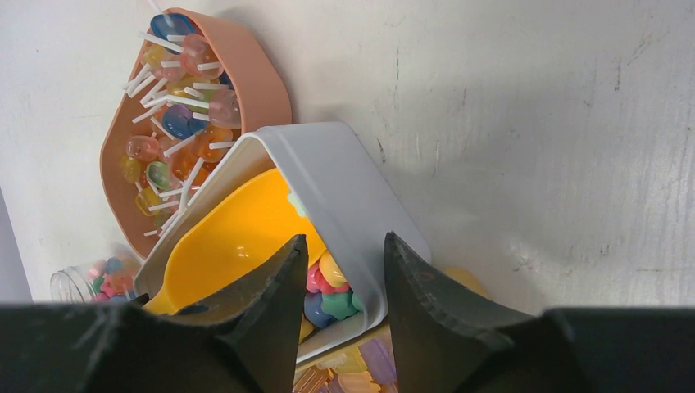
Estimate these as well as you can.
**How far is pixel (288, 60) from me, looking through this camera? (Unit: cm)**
20.6 centimetres

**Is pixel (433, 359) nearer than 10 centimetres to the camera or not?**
yes

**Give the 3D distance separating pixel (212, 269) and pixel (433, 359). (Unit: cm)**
18.1 centimetres

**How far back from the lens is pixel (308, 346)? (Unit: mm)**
190 millimetres

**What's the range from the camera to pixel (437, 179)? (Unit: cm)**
17.1 centimetres

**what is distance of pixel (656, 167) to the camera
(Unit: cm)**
12.4 centimetres

